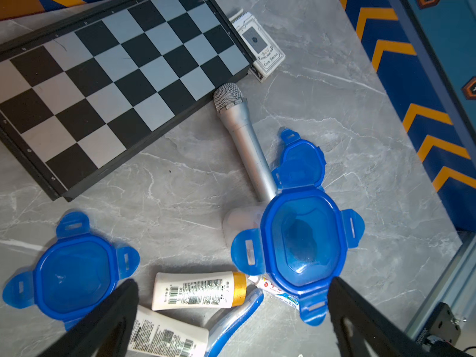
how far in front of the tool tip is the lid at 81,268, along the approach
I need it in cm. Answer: Close to 9.8 centimetres.
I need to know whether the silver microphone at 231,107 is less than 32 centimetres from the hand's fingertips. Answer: Yes
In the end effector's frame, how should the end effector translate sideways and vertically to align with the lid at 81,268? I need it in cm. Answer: The in-plane displacement from the gripper axis to the lid at 81,268 amounts to 17.6 centimetres to the left and 10.5 centimetres down.
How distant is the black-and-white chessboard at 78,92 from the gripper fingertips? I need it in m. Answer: approx 0.264 metres
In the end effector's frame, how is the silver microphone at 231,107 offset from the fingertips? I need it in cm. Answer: It's 0.3 centimetres to the left, 4.1 centimetres up and 22.9 centimetres forward in the gripper's frame.
